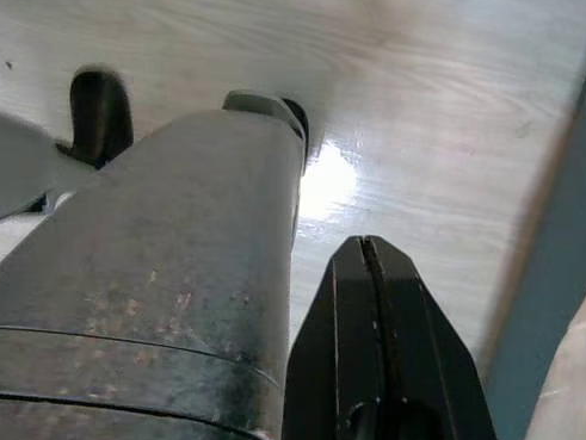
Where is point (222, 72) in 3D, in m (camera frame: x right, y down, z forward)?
(-0.080, -0.169, 0.548)

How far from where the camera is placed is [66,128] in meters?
0.58

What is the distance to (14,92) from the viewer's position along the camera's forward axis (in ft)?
1.88

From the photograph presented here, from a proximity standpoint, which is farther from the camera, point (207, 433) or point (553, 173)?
point (553, 173)

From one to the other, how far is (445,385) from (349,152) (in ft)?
1.68

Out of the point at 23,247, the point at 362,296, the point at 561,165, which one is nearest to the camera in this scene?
the point at 362,296

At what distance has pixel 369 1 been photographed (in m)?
0.52

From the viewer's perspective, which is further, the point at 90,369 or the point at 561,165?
the point at 561,165

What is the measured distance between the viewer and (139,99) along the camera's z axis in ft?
1.84

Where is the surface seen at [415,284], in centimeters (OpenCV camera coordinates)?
(2.1, 1.1, 8.4)

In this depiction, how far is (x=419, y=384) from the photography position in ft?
0.22

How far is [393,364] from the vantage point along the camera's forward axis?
0.230 feet

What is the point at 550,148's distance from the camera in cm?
54.2

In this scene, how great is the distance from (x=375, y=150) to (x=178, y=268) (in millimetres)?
480

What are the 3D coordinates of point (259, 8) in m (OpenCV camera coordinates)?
(-0.037, -0.235, 0.526)

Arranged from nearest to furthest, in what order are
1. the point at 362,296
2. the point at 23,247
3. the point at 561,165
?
the point at 362,296 < the point at 23,247 < the point at 561,165

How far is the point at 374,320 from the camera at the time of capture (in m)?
0.08

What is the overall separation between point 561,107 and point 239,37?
37.7 cm

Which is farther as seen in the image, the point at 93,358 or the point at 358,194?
the point at 358,194

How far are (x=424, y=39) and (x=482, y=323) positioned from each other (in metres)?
0.36

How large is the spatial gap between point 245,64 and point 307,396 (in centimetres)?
51.8

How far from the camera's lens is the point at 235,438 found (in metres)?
0.09

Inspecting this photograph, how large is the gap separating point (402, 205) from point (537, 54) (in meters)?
0.23
